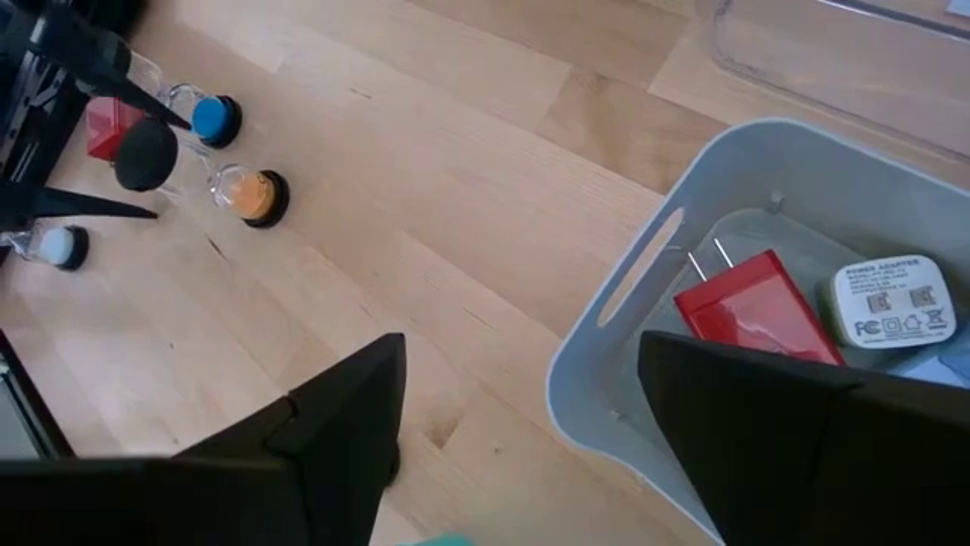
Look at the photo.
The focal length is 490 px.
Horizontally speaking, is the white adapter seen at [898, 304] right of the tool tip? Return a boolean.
True
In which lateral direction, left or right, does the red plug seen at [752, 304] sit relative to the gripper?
Right.
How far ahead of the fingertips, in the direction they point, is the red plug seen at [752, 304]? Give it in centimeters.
9.2 cm.
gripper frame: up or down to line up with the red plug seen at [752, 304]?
Down.
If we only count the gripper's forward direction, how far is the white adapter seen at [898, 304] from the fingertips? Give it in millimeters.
66 mm.
